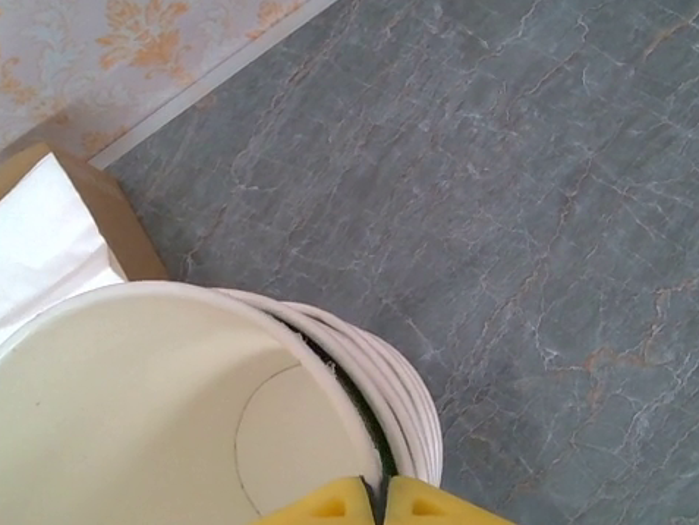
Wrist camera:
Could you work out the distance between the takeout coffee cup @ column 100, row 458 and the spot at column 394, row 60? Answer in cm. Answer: 27.9
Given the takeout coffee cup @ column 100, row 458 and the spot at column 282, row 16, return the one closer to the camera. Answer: takeout coffee cup @ column 100, row 458
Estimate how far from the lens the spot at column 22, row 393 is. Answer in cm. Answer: 11.6
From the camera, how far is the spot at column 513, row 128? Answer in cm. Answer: 31.6
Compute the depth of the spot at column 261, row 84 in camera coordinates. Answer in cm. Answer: 36.0
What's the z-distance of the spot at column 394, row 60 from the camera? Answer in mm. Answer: 342
